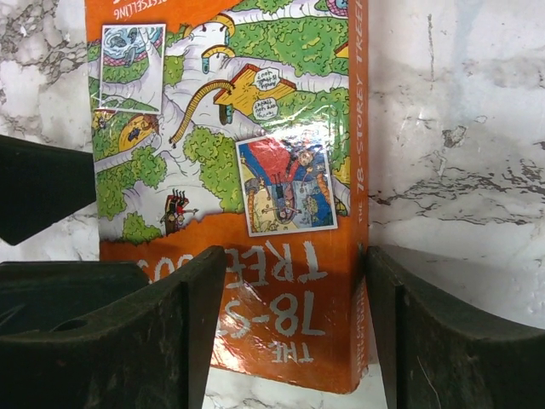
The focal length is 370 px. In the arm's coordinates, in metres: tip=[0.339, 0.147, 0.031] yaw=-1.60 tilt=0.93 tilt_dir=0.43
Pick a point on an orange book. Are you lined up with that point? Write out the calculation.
Orange book: at (227, 78)
Going straight down, the gripper lands at: (292, 252)
Error right in the image ≈ -0.022 m
Error up in the image ≈ 0.069 m
Image right, in the arm's axes = (cos(yaw), sin(yaw)) = (cos(-1.60), sin(-1.60)) = (-0.029, -1.000)
Image up, in the arm's axes = (-sin(yaw), cos(yaw)) = (1.000, -0.029)
Move = error right × image right + error up × image up = -0.022 × (-0.029, -1.000) + 0.069 × (1.000, -0.029) = (0.070, 0.020) m
Target = tip + move = (0.339, 0.147) + (0.070, 0.020) = (0.409, 0.167) m
Distance to move = √(0.070² + 0.020²) = 0.073 m
Lined up (within 0.02 m)? 0.073 ≥ 0.02, so no
